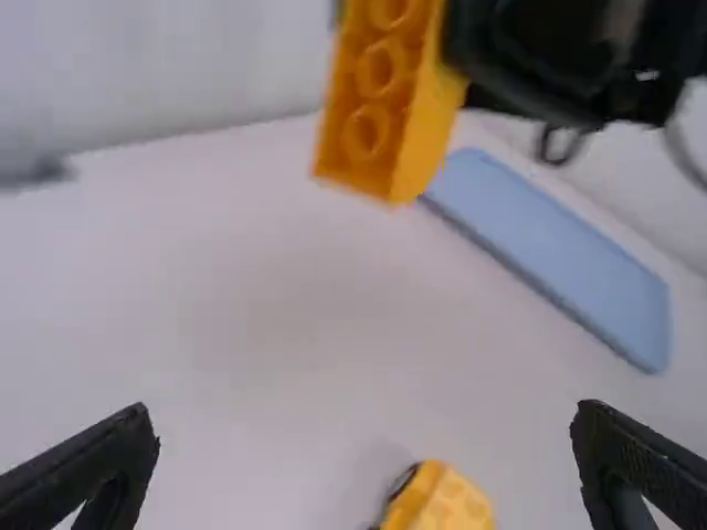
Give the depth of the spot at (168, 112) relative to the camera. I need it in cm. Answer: 42.9 cm
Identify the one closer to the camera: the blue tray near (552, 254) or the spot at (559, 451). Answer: the spot at (559, 451)
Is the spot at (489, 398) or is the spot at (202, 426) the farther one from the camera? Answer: the spot at (489, 398)
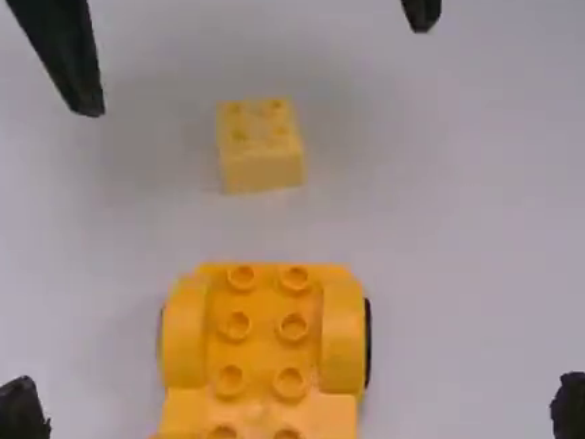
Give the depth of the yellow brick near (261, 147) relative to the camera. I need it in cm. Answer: 20.4 cm
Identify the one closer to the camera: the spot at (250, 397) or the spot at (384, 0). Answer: the spot at (250, 397)
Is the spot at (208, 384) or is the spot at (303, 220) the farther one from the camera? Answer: the spot at (303, 220)
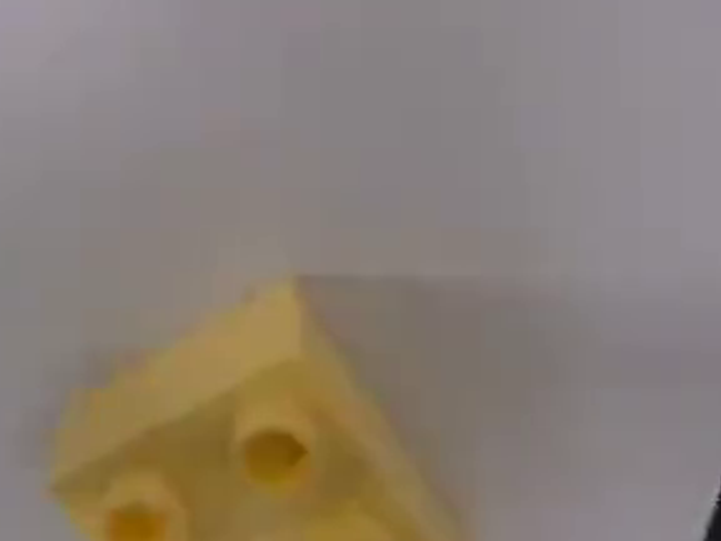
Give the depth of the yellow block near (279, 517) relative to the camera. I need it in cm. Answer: 10.3 cm
